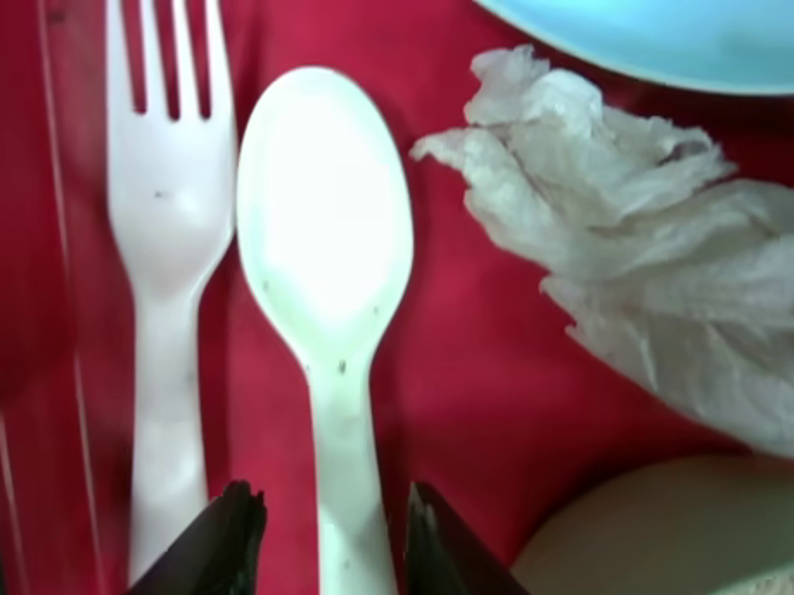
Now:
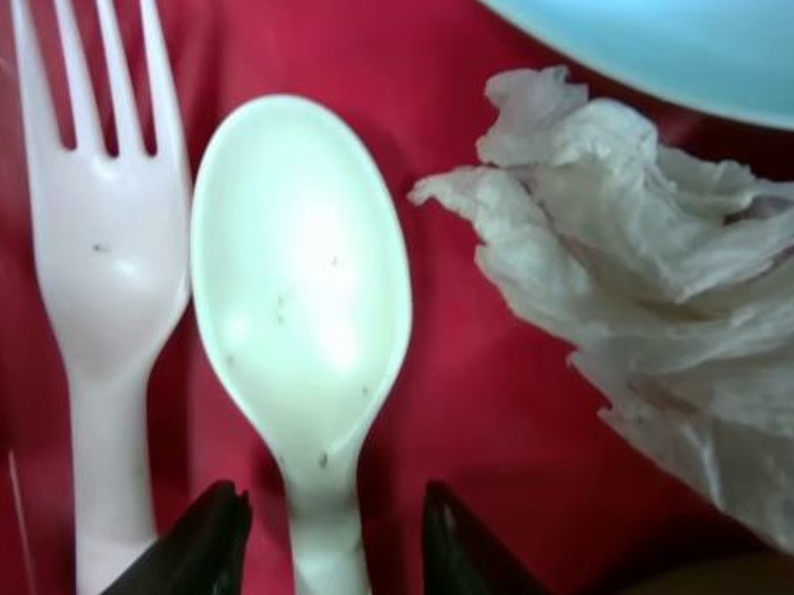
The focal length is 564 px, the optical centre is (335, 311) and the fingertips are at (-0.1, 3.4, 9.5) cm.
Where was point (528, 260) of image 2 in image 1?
[505, 197]
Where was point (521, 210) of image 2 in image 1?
[499, 158]
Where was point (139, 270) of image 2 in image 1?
[193, 213]
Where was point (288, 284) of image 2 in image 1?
[315, 223]
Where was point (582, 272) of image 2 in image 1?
[546, 207]
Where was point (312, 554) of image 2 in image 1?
[331, 451]
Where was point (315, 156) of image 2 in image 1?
[339, 119]
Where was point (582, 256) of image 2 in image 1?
[546, 194]
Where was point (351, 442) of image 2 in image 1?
[365, 353]
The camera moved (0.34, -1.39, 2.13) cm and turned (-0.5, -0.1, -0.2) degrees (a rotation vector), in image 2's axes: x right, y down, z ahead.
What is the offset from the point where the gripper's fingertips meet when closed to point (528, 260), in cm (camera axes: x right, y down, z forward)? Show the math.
Match in image 1: (505, 197)
Lens distortion: small
Without the rotation = (505, 197) rotated by (0.5, 0.1, 0.2) degrees = (507, 192)
Shift in y = 192 - 260 = -68 px
Pixels from centre = 192 - 311 = -119 px
Depth = (focal length * move down - pixels from centre * move ahead) / shift = (564 * (-1.39) - (-119) * 2.13) / (-68) = (-783.96 - (-253.47)) / (-68) = -530.49 / (-68) = 7.8 cm
Right of the camera = (x - centre x) * depth / focal length = (528 - 335) * 7.8 / 564 = 2.7 cm
Down from the camera = (y - centre y) * depth / focal length = (260 - 311) * 7.8 / 564 = -0.7 cm
From the fingertips = (right, down, depth) - fingertips = (2.7, -0.7, 7.8) - (-0.1, 3.4, 9.5) = (2.8, -4.1, -1.7) cm
Between the fingers? no
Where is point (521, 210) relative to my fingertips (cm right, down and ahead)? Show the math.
Match in image 1: (499, 158)
Lens distortion: small
Without the rotation = (499, 158) rotated by (0.5, 0.1, 0.2) degrees = (501, 153)
Shift in y = 153 - 210 = -57 px
Pixels from centre = 153 - 311 = -158 px
Depth = (focal length * move down - pixels from centre * move ahead) / shift = (564 * (-1.39) - (-158) * 2.13) / (-57) = (-783.96 - (-336.54)) / (-57) = -447.42 / (-57) = 7.8 cm
Right of the camera = (x - centre x) * depth / focal length = (521 - 335) * 7.8 / 564 = 2.6 cm
Down from the camera = (y - centre y) * depth / focal length = (210 - 311) * 7.8 / 564 = -1.4 cm
From the fingertips = (right, down, depth) - fingertips = (2.6, -1.4, 7.8) - (-0.1, 3.4, 9.5) = (2.7, -4.8, -1.7) cm
Between the fingers? no
